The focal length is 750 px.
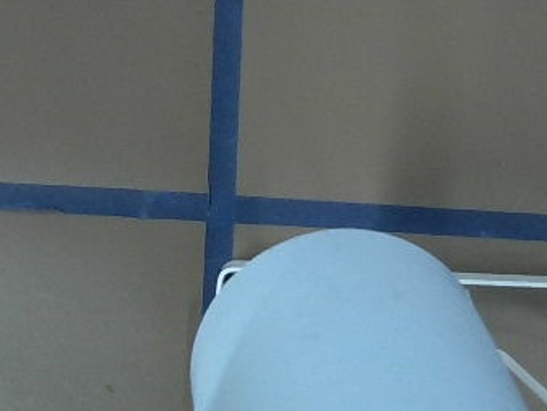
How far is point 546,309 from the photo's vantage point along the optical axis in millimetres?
271

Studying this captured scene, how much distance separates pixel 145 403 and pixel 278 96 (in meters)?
0.120

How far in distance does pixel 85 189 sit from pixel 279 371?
148mm

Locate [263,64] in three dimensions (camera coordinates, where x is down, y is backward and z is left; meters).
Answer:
(-0.049, -0.264, 0.003)

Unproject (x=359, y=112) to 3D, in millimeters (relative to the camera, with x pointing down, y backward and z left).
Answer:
(-33, -265, -30)

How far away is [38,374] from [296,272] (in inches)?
5.91

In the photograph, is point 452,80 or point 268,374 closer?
point 268,374

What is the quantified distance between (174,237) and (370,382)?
0.151 m

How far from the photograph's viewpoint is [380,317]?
0.475ft

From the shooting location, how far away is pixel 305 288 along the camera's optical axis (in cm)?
15.7

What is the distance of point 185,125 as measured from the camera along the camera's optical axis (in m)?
0.266

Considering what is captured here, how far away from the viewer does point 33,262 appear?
10.66 inches

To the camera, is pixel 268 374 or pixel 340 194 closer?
pixel 268 374

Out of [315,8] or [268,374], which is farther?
[315,8]

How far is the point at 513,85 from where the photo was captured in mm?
264

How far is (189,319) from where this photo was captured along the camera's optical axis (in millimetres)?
272

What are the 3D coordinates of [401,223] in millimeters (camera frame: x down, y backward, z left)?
(6, -269, -46)

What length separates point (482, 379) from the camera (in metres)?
0.134

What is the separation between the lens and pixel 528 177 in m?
0.267

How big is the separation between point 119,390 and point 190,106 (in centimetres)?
10.5

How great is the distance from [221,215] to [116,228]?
37 millimetres
